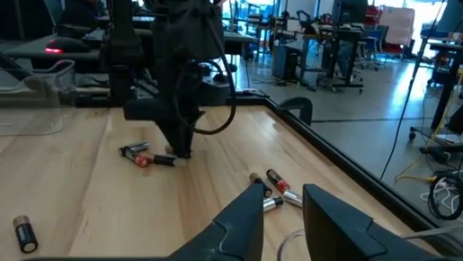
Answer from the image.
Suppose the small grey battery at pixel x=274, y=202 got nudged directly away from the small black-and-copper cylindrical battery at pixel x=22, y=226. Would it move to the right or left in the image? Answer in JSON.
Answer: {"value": "right"}
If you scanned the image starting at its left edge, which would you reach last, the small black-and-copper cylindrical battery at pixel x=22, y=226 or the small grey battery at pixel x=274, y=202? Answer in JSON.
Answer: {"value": "the small grey battery"}
